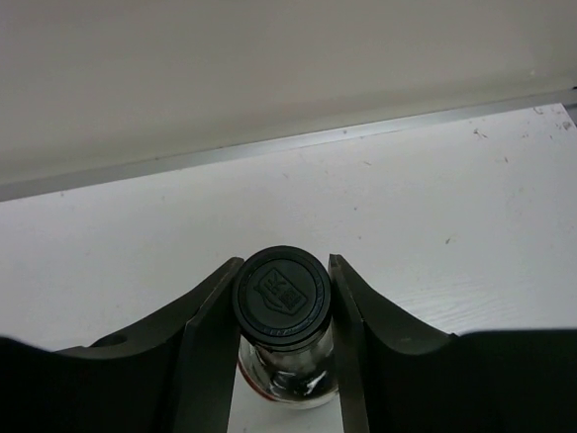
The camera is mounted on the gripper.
Query: Tell me the distance between the camera and the point at column 258, row 264. Answer in a sentence.
Result: The point at column 258, row 264 lies at roughly 12.1 centimeters from the camera.
Query: Give me the depth of the point at column 96, row 388. Answer in a sentence.
Result: The point at column 96, row 388 lies at roughly 4.8 centimeters from the camera.
Query: What depth would a depth sensor at the camera report for the point at column 253, row 63? Answer in a sentence.
Result: Along the camera's viewing axis, the point at column 253, row 63 is 35.5 centimeters out.
Query: How much extra distance from the camera does the point at column 73, row 72 have compared with the point at column 394, row 322? Answer in a sentence.
Result: Measured from the camera, the point at column 73, row 72 sits behind the point at column 394, row 322 by 25.5 centimeters.
Query: Based on this photo, what's the distance between the point at column 482, row 285 and the point at column 73, row 72? Answer in a sentence.
Result: Measured point to point, the point at column 482, row 285 and the point at column 73, row 72 are 41.3 centimeters apart.
